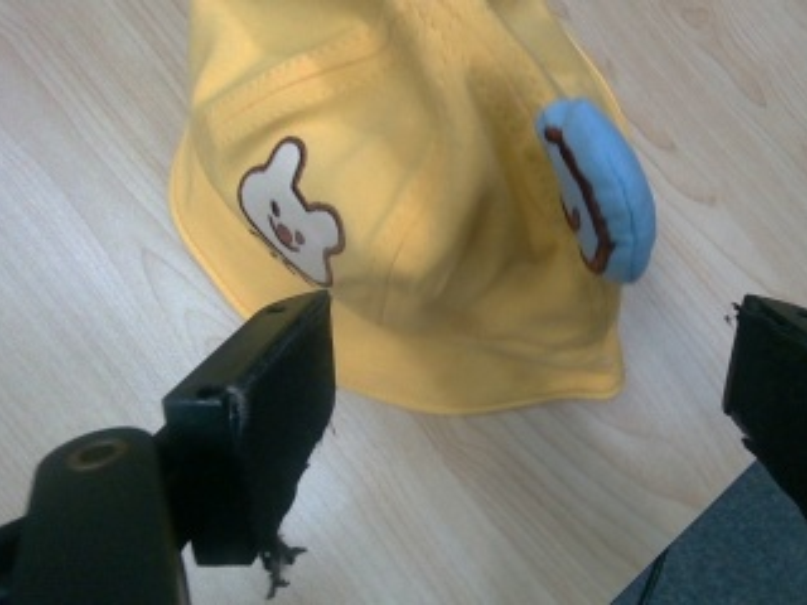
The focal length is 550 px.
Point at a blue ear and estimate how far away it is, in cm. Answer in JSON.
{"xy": [609, 200], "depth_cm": 10.9}
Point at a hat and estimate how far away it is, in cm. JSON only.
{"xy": [407, 172], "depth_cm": 14.7}
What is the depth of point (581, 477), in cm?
24.7
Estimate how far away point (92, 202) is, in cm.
22.8
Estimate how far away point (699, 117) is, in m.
0.28
